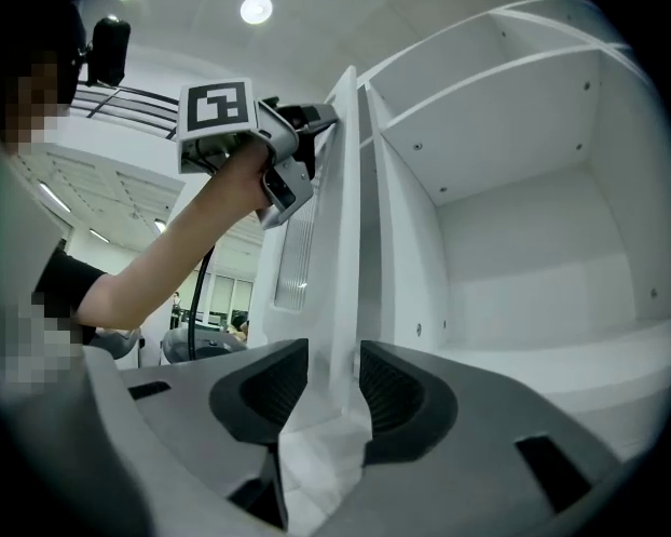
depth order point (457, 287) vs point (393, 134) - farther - Point (457, 287).
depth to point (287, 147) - 12.5 cm.
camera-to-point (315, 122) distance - 14.4 cm.
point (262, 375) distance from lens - 6.5 cm.
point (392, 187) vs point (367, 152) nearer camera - Point (392, 187).
